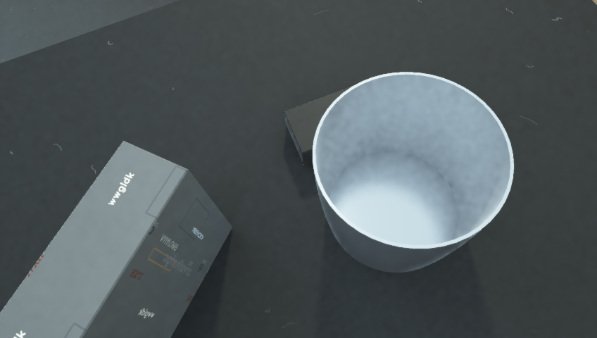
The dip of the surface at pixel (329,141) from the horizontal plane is 87 degrees.
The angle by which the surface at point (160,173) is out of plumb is 90 degrees.
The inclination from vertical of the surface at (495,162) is 2 degrees.
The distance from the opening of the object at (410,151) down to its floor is 0.09 m.
